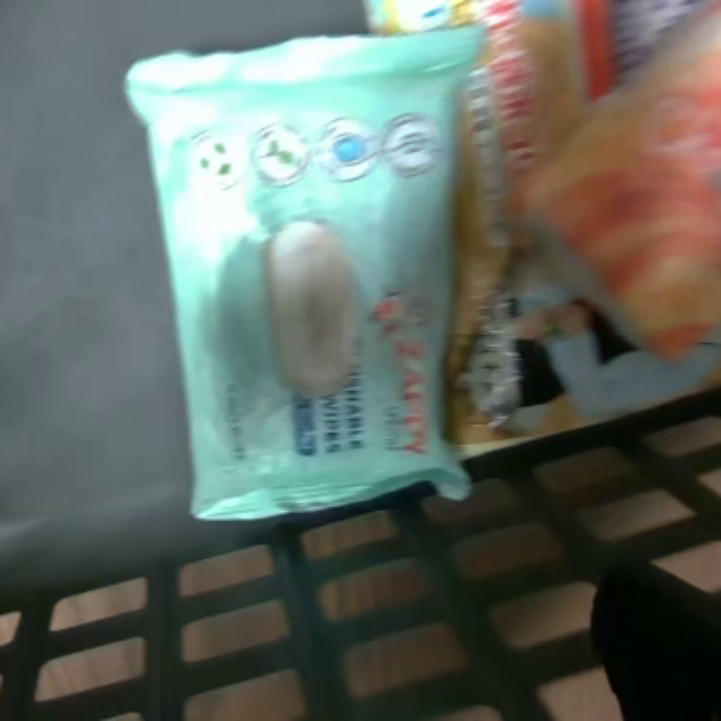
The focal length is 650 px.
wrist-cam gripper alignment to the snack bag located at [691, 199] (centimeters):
right 8.9, then up 4.2
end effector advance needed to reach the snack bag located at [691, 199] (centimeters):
6.9
